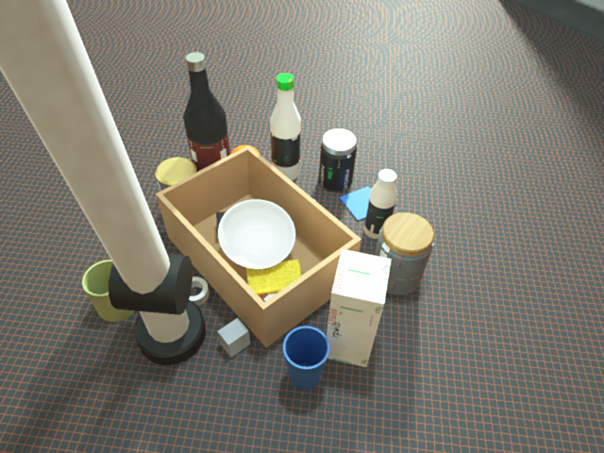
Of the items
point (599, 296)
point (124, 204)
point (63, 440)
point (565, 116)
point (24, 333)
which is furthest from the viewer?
point (565, 116)

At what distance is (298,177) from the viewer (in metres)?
1.05

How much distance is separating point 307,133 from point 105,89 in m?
0.54

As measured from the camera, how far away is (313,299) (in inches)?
31.66

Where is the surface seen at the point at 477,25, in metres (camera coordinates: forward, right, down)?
(1.494, 0.535, -0.613)

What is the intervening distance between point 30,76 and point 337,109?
2.976 ft

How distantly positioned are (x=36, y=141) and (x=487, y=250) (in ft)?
3.28

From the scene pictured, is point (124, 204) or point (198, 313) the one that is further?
point (198, 313)

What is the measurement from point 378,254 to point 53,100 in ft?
1.84

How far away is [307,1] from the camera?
1.58 metres

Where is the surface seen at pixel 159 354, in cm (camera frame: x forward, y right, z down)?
(74.4, -21.7, 19.4)

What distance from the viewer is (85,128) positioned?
16.42 inches

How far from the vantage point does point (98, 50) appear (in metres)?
1.36

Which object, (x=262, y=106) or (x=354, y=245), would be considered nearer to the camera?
(x=354, y=245)

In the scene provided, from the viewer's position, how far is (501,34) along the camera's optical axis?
1463mm

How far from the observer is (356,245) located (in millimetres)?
789

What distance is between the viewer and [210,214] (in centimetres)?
96.5

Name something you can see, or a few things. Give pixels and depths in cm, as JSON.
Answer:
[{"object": "jar", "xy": [405, 250], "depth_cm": 76.6}, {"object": "box", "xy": [356, 306], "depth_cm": 64.7}]
